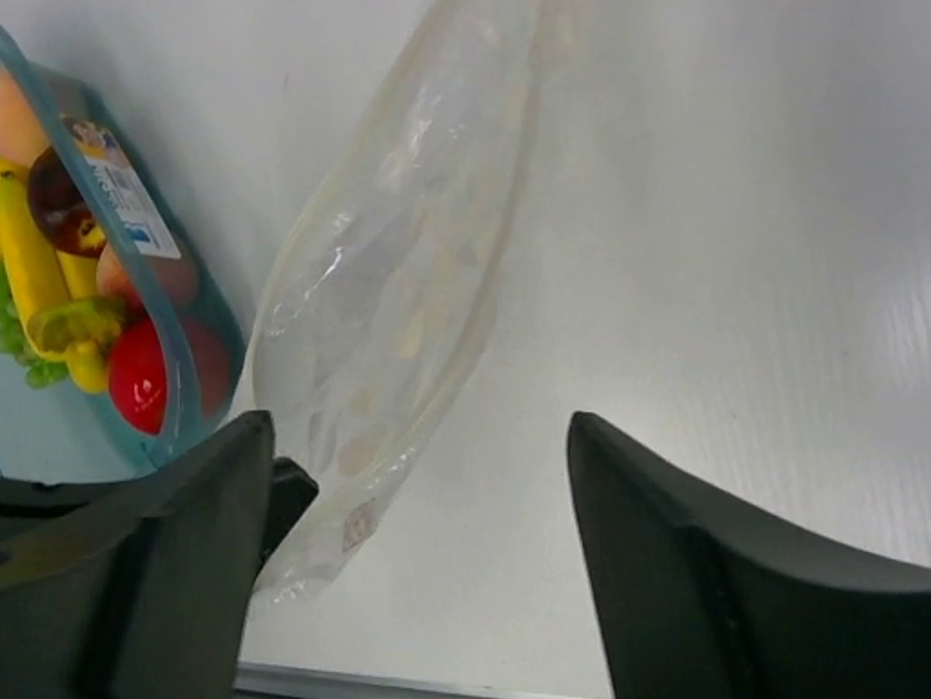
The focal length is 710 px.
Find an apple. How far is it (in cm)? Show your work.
Position in the image: (62, 213)
Opposite edges: (33, 165), (87, 256)
Span in pixels = √((87 - 33)² + (256 - 165)²) = 106 px
Actual span ≈ 6.9 cm
Depth = focal length · actual span / span in pixels = 710 · 6.9 / 106 = 46.2 cm
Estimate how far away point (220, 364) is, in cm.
47.2
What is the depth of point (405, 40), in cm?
40.2
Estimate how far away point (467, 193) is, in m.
0.39
